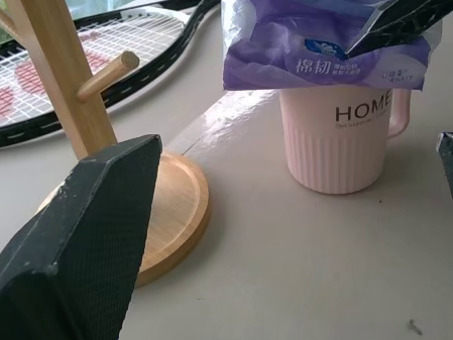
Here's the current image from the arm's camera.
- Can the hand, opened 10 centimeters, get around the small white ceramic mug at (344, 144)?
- Yes.
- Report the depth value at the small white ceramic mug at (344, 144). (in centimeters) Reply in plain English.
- The depth of the small white ceramic mug at (344, 144) is 25.2 centimeters.
